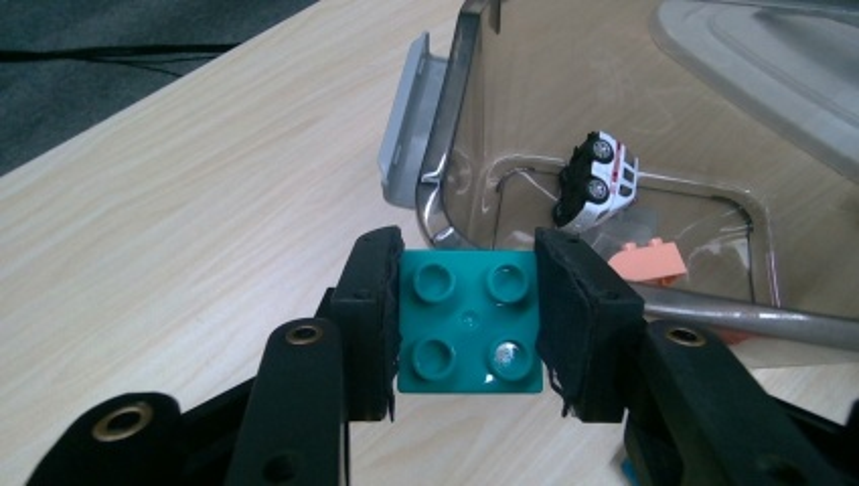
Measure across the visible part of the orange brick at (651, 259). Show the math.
Real size: about 4.0 cm
Edge pixels: (611, 257), (683, 262)
Size in the image = sqrt((683 - 611)^2 + (262 - 257)^2) = 72 px
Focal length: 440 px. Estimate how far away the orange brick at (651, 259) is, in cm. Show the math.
Distance = focal length * real size / size in the image = 440 * 4.0 / 72 = 24.4 cm
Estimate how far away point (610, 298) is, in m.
0.08
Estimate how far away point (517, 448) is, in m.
0.25
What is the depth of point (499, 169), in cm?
32.0
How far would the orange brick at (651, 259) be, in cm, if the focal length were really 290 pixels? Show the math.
Distance = focal length * real size / size in the image = 290 * 4.0 / 72 = 16.1 cm
